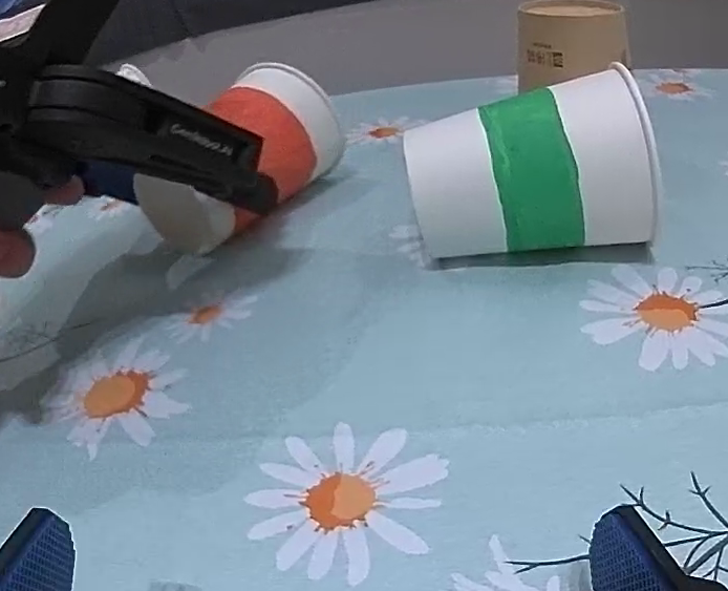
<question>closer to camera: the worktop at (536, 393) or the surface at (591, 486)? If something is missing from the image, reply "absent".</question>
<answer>the surface at (591, 486)</answer>
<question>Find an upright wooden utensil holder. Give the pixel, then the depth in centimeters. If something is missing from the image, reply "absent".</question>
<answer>absent</answer>
